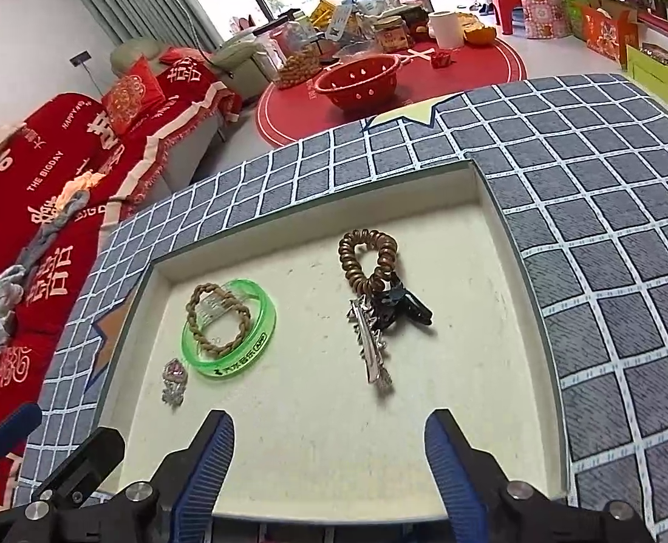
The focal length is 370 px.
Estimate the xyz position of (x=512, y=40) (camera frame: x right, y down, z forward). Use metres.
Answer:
(1.088, -1.474, 1.807)

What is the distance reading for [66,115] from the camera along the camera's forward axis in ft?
5.320

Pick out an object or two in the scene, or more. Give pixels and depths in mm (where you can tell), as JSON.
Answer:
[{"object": "brown coil hair tie", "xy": [368, 260]}, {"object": "small silver brooch", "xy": [173, 379], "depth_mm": 241}, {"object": "silver hair clip", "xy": [371, 346], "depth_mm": 199}, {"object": "brown braided band", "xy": [197, 327]}, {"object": "shallow cream tray", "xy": [531, 369], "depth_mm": 164}, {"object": "green bangle", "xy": [260, 333]}]

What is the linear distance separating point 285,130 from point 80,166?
1420mm

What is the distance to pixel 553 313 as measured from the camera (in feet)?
0.594

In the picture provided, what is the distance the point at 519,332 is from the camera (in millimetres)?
181

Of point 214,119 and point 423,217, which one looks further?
point 214,119

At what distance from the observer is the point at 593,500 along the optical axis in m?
0.112

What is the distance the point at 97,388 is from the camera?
0.978 feet

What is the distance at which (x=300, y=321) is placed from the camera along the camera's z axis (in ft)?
0.796

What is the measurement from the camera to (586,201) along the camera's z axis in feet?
0.718

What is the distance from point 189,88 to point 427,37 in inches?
55.59

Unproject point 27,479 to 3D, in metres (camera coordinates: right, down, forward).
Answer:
(-0.347, 0.216, 0.261)

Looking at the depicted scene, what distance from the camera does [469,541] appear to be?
63 mm

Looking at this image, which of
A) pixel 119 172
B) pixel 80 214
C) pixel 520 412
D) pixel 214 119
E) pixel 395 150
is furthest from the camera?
pixel 214 119

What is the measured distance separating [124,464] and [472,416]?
249 mm
